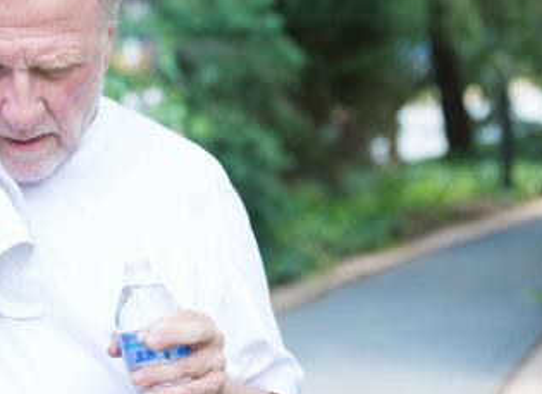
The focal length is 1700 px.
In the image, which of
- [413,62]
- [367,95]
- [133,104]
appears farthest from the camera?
[413,62]

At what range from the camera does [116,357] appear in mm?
2415

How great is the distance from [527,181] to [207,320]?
2457 cm

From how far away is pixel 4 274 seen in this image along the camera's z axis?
2424 mm

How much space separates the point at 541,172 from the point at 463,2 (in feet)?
17.6

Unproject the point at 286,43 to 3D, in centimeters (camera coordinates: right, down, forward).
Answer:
(15, -154, 1717)

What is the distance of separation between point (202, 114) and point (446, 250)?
4980 millimetres

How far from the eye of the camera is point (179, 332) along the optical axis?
2.29m

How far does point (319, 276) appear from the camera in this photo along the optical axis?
1679 cm

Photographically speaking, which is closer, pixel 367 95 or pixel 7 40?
pixel 7 40

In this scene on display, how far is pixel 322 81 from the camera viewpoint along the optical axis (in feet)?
72.2

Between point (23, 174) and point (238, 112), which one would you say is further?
point (238, 112)

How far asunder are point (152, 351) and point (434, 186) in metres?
22.3

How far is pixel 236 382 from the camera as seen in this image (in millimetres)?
2502

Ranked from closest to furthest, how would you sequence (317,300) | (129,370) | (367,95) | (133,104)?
(129,370), (133,104), (317,300), (367,95)

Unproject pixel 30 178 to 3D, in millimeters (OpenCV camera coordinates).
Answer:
(-357, -28, 2514)

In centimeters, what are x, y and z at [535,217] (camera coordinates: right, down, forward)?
(360, 28, 2324)

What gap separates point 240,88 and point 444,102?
12.5m

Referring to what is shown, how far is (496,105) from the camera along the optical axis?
86.1 ft

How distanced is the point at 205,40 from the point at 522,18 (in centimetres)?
942

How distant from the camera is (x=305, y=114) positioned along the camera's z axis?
21.9m

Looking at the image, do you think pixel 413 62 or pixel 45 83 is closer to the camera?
pixel 45 83

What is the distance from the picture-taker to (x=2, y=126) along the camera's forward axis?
8.12ft
